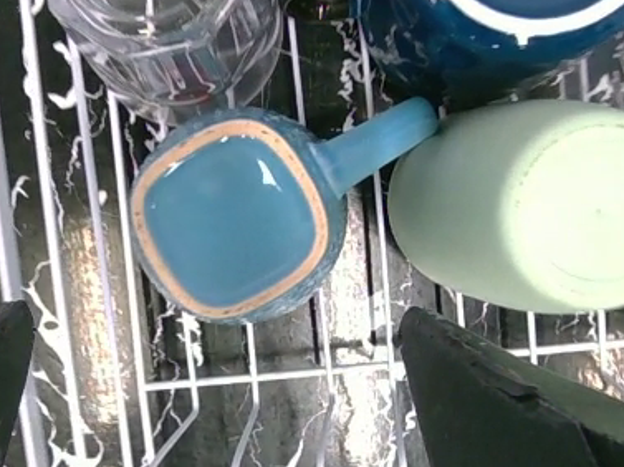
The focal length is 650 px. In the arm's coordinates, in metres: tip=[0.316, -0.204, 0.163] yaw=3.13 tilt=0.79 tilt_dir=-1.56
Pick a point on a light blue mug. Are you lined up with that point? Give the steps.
Light blue mug: pixel (235, 206)
Spot straight below the gripper: (220, 299)
Error right in the image: about 0.004 m
Error up in the image: about 0.026 m
Image right, in the arm's axes = (cos(yaw), sin(yaw)) = (cos(3.13), sin(3.13)) = (-1.000, 0.012)
Image up, in the arm's axes = (-sin(yaw), cos(yaw)) = (-0.012, -1.000)
Move = error right * image right + error up * image up = 0.004 * (-1.000, 0.012) + 0.026 * (-0.012, -1.000) = (-0.004, -0.026) m
Goal = tip + move = (0.316, -0.204) + (-0.004, -0.026) = (0.312, -0.230) m
Length of the move = sqrt((-0.004)^2 + (-0.026)^2) = 0.026 m
Lined up (within 0.02 m)? 0.026 >= 0.02, so no
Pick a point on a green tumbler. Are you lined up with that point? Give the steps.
Green tumbler: pixel (545, 206)
Spot straight below the gripper: (220, 299)
Error right in the image: about 0.084 m
Error up in the image: about 0.027 m
Image right, in the arm's axes = (cos(yaw), sin(yaw)) = (cos(3.13), sin(3.13)) = (-1.000, 0.012)
Image up, in the arm's axes = (-sin(yaw), cos(yaw)) = (-0.012, -1.000)
Move = error right * image right + error up * image up = 0.084 * (-1.000, 0.012) + 0.027 * (-0.012, -1.000) = (-0.084, -0.026) m
Goal = tip + move = (0.316, -0.204) + (-0.084, -0.026) = (0.232, -0.230) m
Length of the move = sqrt((-0.084)^2 + (-0.026)^2) = 0.088 m
Lined up (within 0.02 m)? 0.088 >= 0.02, so no
